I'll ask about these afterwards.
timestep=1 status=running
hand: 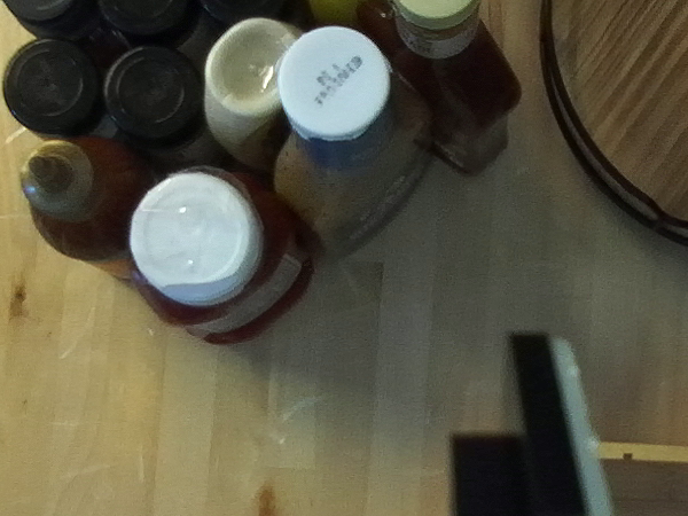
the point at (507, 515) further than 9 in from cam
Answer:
No.
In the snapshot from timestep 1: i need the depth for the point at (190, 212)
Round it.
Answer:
Approx. 20 in.
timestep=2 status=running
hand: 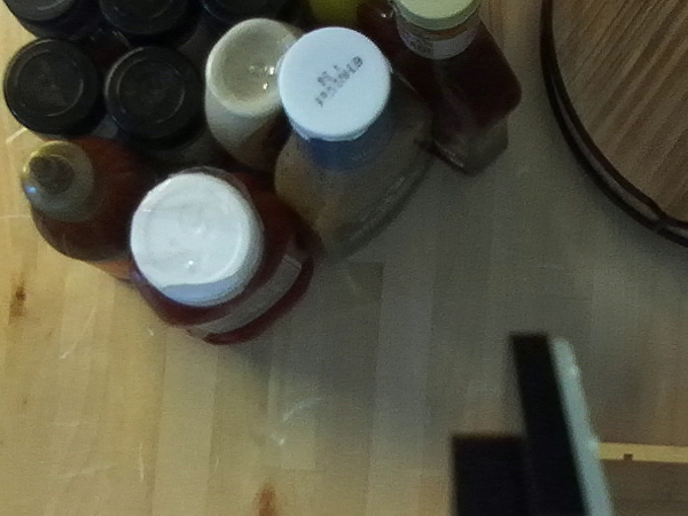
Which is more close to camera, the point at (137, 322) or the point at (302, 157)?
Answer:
The point at (302, 157).
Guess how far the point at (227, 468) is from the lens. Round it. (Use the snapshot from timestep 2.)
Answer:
Approx. 25 in.
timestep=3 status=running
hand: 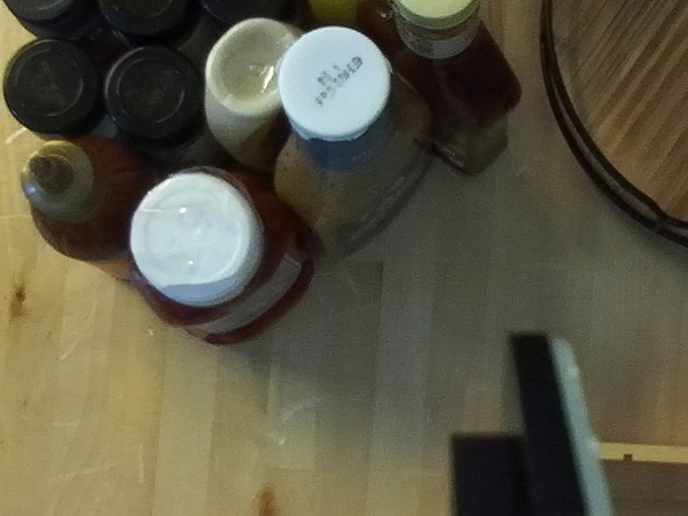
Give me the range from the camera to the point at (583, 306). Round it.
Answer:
Approx. 25 in.
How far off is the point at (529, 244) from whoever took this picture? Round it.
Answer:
Approx. 25 in.
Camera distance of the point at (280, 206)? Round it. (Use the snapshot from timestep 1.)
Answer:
Approx. 22 in.
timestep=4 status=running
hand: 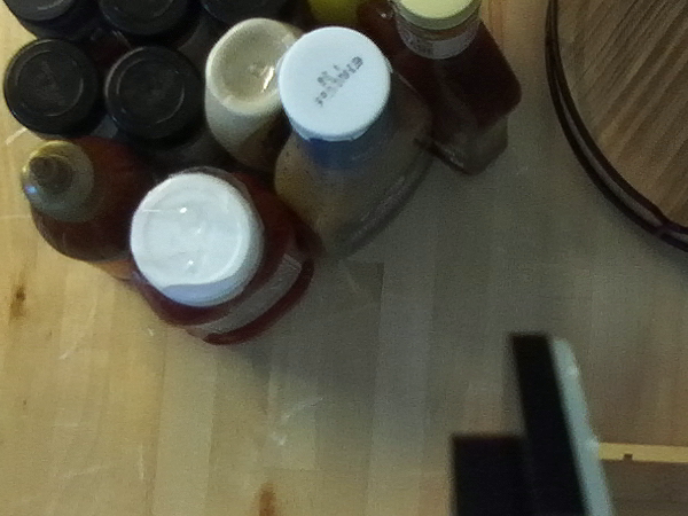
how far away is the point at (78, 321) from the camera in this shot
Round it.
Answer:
Approx. 26 in.
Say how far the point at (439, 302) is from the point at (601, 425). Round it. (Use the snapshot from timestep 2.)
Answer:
Approx. 4 in.
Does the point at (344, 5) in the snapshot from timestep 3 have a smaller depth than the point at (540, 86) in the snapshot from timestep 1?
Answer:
Yes.
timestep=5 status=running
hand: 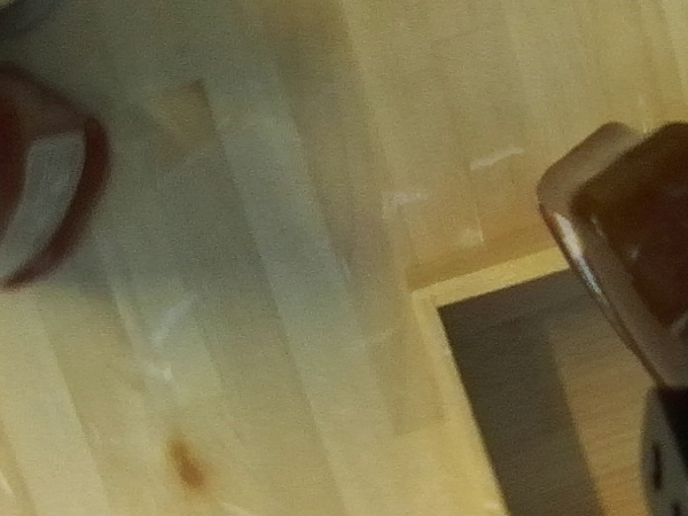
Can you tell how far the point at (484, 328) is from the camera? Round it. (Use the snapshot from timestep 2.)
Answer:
Approx. 25 in.
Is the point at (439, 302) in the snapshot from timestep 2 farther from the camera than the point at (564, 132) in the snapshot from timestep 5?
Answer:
Yes.
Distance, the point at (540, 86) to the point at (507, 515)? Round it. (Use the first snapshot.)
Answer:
Approx. 21 in.
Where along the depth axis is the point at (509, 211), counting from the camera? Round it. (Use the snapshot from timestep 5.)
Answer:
Approx. 18 in.
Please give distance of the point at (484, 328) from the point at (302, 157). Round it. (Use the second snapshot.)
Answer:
Approx. 7 in.
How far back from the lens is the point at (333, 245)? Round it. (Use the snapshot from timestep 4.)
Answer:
Approx. 25 in.
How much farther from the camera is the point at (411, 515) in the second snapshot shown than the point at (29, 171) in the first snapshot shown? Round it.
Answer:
5 in.
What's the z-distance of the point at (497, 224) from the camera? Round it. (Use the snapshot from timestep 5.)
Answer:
Approx. 18 in.
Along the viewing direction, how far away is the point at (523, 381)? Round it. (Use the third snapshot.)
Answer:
Approx. 6 in.
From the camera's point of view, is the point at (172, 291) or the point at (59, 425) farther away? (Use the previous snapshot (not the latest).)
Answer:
The point at (59, 425).
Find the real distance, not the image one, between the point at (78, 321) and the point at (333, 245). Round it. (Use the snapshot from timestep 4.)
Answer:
Approx. 6 in.
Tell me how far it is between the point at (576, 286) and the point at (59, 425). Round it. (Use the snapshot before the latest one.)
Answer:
Approx. 11 in.
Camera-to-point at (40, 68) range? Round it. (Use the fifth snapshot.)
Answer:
Approx. 18 in.
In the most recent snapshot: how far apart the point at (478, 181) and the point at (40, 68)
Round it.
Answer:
Approx. 6 in.
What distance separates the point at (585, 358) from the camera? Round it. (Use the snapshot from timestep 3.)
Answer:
Approx. 25 in.
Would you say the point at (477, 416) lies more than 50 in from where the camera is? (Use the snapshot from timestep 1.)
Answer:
No.
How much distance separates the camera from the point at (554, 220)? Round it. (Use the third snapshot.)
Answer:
Approx. 25 in.
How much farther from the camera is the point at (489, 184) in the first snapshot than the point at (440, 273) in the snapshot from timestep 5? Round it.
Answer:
8 in.
